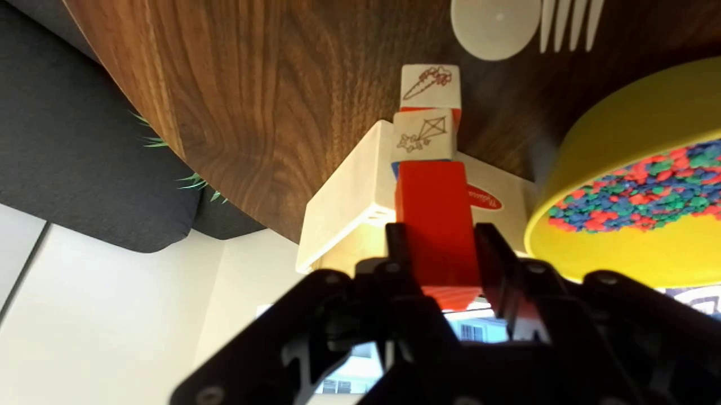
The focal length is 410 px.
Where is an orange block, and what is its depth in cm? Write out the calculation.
Location: (431, 193)
Endpoints: (426, 161), (446, 308)
Span in the image = √((446 - 426)² + (308 - 161)²) = 148 px
True span ≈ 6.3 cm
Depth = focal length · true span / span in the image = 410 · 6.3 / 148 = 17.5 cm
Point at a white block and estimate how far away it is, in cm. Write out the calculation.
Location: (429, 80)
Endpoints: (401, 87), (460, 87)
Span in the image = 460 - 401 = 59 px
True span ≈ 2.9 cm
Depth = focal length · true span / span in the image = 410 · 2.9 / 59 = 20.2 cm
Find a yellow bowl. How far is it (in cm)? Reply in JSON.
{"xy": [657, 117], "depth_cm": 17.2}
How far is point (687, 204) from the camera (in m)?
0.27
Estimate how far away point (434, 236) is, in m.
0.16
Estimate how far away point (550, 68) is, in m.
0.21
